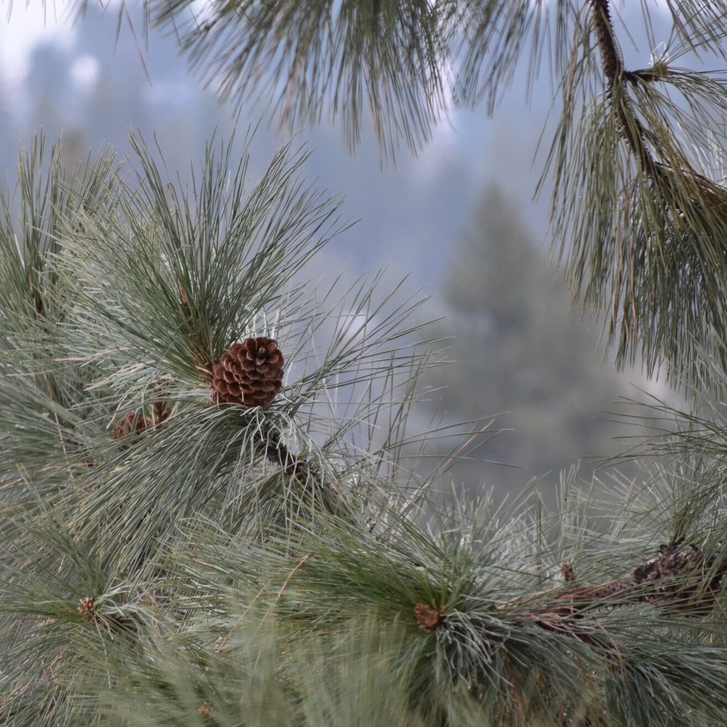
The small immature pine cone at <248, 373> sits 1.3 meters from the camera.
